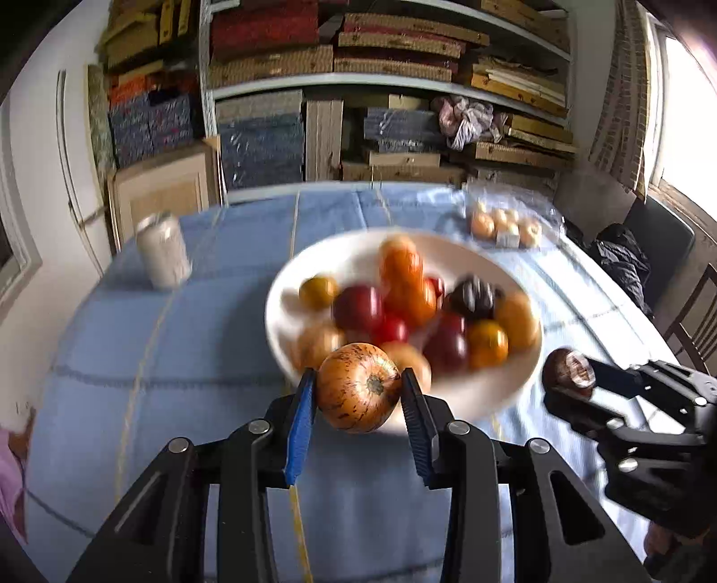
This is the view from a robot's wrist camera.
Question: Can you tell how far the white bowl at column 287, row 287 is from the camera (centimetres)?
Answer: 25.9

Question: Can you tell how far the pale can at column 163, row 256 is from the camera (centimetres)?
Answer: 27.0

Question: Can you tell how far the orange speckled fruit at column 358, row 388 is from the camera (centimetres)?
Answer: 10.6

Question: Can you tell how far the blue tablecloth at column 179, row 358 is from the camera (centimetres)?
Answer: 22.3

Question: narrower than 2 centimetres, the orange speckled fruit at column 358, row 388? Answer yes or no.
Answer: No.

